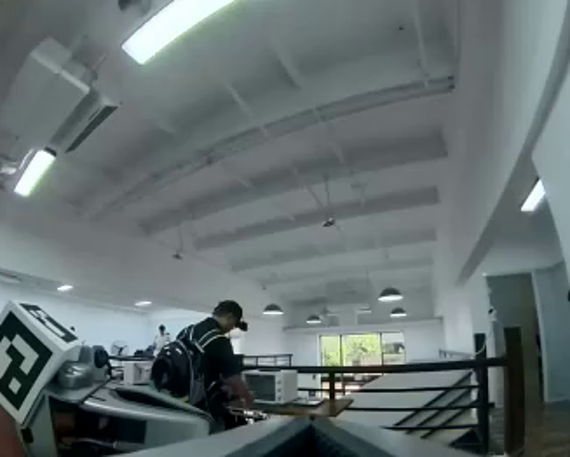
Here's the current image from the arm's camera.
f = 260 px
deeper of point (508, 163) and point (96, 311) = point (96, 311)
camera depth of point (337, 156) = 3.1 metres
camera range to point (115, 136) = 2.7 metres
point (544, 347) to point (96, 311) straight line = 7.8 metres
sensor-to-point (354, 211) distance = 4.0 metres
measured depth of point (504, 293) = 3.2 metres
range point (504, 293) to point (508, 163) = 3.1 metres
